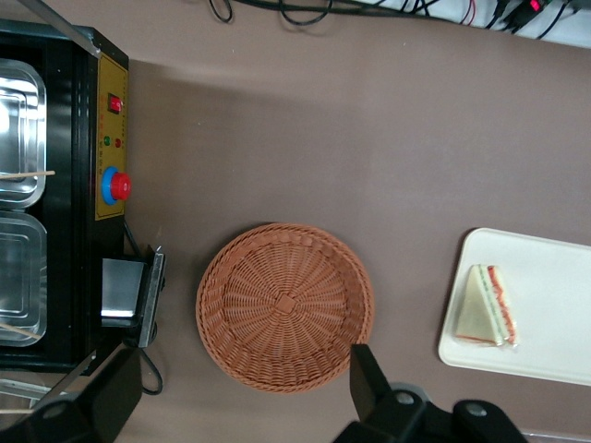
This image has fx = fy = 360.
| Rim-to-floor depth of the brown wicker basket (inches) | 1.5 in |
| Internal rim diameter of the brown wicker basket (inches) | 10.8 in |
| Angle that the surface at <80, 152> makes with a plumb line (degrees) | 77 degrees |
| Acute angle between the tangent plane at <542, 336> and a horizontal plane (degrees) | 0 degrees |
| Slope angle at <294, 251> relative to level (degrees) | 8 degrees |
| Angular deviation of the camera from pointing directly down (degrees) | 7 degrees |
